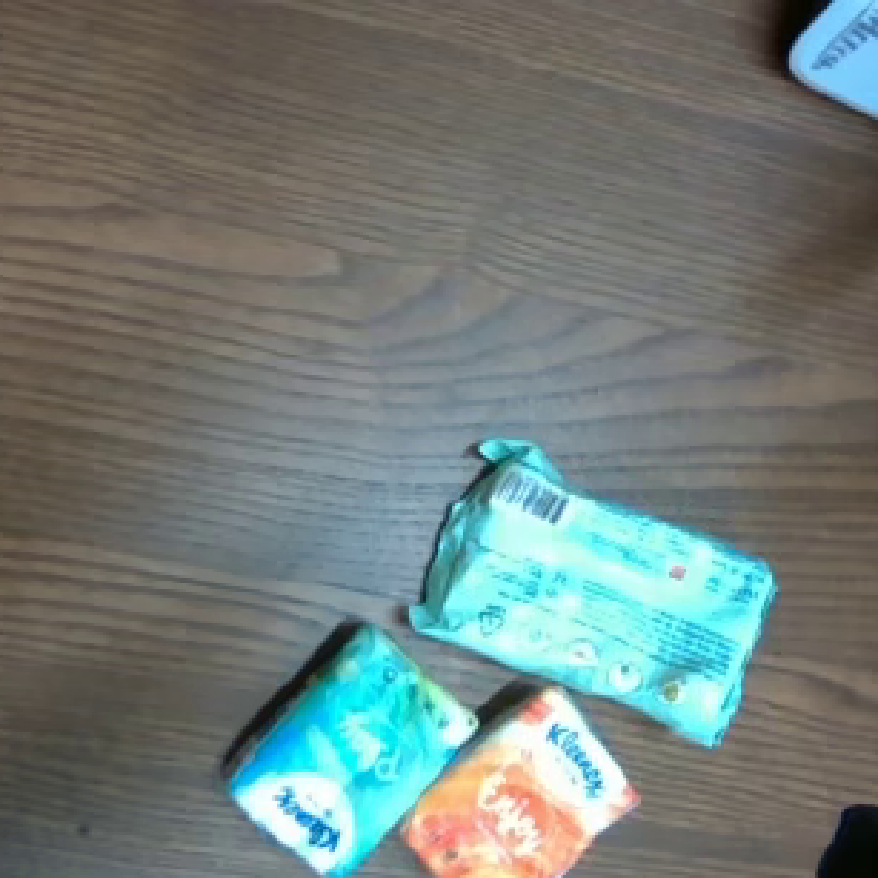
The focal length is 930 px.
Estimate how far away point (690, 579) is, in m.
0.331
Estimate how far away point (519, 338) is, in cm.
35.3
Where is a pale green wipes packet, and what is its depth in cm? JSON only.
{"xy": [581, 590], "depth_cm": 32.9}
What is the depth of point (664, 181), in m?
0.365
